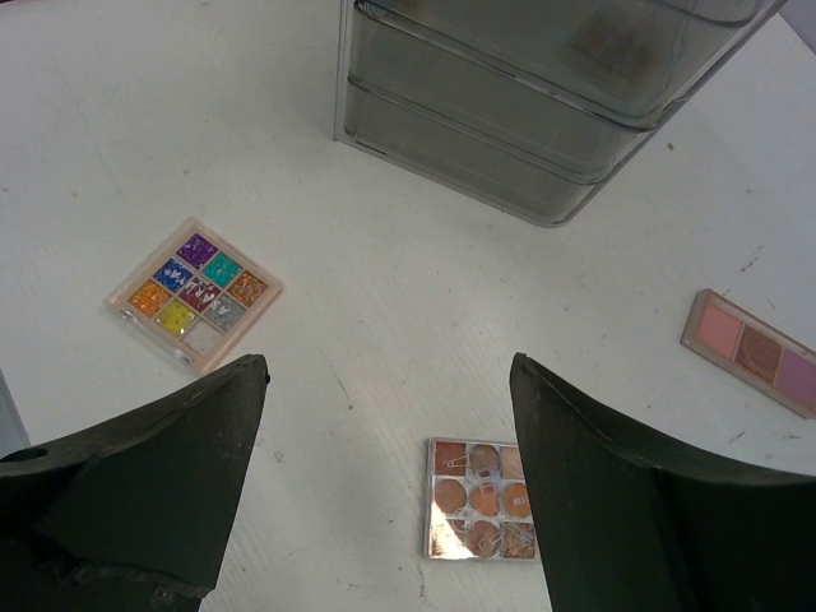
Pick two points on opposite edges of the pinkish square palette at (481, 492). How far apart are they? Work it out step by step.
Physical size ≈ 6.4 cm
Edges: (481, 558), (482, 441)
Size in pixels = √((482 − 481)² + (558 − 441)²) = 117 px
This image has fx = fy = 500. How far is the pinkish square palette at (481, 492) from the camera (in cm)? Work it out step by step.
Depth = focal length × physical size / size in pixels = 500 × 6.4 / 117 = 27.4 cm
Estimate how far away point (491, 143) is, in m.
0.296
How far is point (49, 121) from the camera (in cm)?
31.6
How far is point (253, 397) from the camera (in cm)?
13.9
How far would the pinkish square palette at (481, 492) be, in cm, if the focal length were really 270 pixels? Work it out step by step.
Depth = focal length × physical size / size in pixels = 270 × 6.4 / 117 = 14.8 cm
